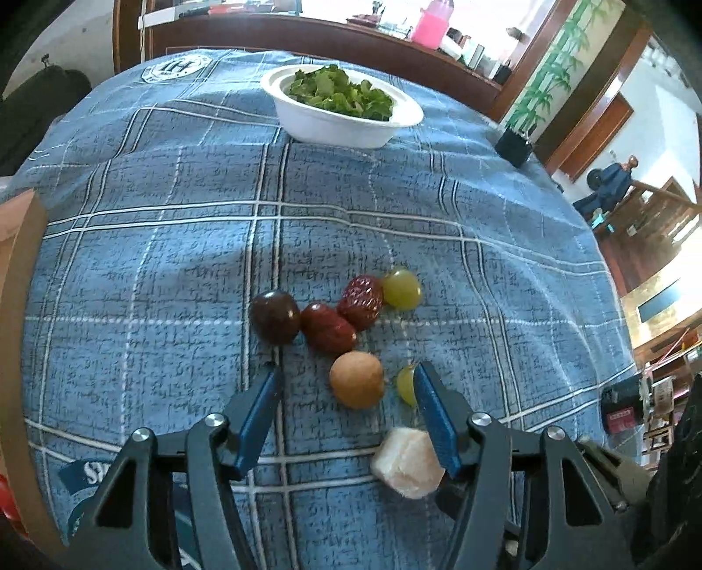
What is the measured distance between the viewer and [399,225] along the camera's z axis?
0.628 ft

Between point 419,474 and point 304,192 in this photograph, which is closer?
point 419,474

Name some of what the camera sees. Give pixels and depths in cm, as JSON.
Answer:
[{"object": "dark plum-coloured fruit", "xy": [275, 317], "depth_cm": 11.7}, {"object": "pale whitish chunk", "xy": [406, 463], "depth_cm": 9.7}, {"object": "green grape", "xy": [406, 385], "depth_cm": 12.8}, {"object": "tan round fruit", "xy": [356, 379], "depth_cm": 11.6}, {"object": "blue plaid tablecloth", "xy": [176, 246], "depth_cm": 13.7}]

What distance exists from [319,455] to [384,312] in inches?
3.38

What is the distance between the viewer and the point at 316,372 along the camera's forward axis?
12.9 centimetres

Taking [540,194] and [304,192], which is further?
[540,194]

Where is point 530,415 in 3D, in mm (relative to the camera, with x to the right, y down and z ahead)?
(130, 85, 148)

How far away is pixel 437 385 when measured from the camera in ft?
0.32

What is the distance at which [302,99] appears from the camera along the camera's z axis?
0.18 metres

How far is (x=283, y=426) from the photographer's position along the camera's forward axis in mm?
113

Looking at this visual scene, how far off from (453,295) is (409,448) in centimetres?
10.9

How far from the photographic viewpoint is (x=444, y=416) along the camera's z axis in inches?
3.10

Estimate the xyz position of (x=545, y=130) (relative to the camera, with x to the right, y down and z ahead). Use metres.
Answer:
(0.659, -0.557, 0.590)

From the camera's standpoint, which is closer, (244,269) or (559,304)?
(244,269)

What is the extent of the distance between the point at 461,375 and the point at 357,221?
0.12 m

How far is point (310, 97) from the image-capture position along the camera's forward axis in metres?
0.19

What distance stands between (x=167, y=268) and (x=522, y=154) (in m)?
0.48

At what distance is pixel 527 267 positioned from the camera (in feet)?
0.71
